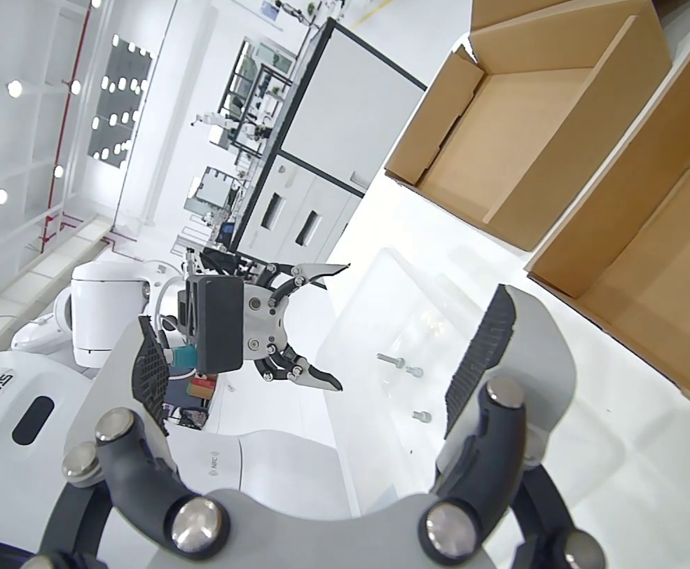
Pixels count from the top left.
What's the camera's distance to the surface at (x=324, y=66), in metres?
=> 0.936 metres.
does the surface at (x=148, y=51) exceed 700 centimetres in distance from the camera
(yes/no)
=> No.
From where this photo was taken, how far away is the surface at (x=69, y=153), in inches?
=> 205.7 inches.
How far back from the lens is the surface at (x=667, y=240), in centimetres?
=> 25.2 centimetres.
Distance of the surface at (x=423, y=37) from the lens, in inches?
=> 102.6 inches.
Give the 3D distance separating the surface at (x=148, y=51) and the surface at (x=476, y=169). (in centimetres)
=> 656.1 centimetres.
